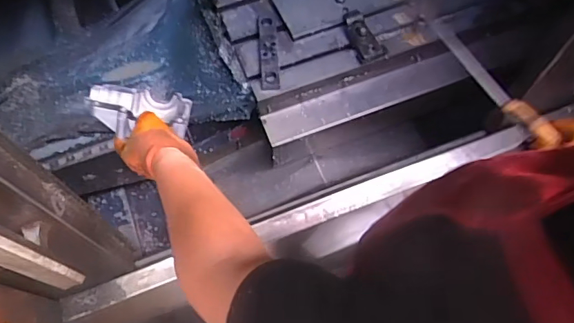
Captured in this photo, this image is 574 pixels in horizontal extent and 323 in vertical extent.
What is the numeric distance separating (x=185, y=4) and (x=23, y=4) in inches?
41.87

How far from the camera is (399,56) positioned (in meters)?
1.104

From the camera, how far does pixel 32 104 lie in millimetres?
1183

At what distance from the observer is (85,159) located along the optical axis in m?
1.141

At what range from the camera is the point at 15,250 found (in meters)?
0.527

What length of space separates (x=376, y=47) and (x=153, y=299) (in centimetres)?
73.1

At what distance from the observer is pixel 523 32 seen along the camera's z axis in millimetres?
1127

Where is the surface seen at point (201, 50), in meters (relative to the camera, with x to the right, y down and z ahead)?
(-0.222, -0.287, 1.224)

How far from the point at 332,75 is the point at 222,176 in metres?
0.459

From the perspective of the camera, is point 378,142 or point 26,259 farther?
point 378,142

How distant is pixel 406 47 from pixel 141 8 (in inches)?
27.98

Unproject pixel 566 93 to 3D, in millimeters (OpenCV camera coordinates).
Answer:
(572, -139, 970)

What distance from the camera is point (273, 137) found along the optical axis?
109.9 cm

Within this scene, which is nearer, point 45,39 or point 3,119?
point 3,119

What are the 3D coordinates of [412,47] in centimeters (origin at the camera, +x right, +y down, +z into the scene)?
(28.8, -26.3, 108.8)

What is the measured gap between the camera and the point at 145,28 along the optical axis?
1.283m

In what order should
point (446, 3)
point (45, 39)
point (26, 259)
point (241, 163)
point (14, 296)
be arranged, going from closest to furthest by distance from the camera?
1. point (26, 259)
2. point (14, 296)
3. point (446, 3)
4. point (241, 163)
5. point (45, 39)

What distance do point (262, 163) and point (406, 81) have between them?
1.497 feet

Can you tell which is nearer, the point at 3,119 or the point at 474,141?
the point at 474,141

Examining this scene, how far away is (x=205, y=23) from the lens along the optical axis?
1.215 metres

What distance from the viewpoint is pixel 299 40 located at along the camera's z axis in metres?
1.099

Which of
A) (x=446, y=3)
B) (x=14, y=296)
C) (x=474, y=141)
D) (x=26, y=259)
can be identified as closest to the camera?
(x=26, y=259)

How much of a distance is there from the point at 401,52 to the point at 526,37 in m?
0.314
